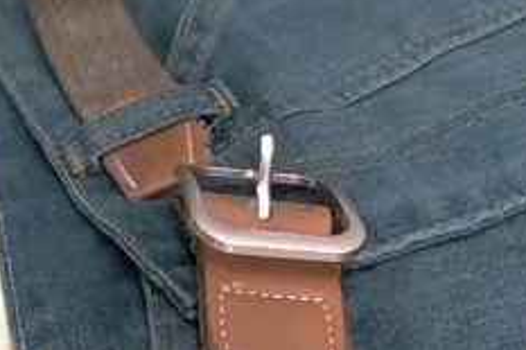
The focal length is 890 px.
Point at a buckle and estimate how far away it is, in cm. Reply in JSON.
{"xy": [224, 238], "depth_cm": 18.1}
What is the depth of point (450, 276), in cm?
19.8
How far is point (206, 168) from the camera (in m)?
0.208
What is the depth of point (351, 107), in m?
0.246
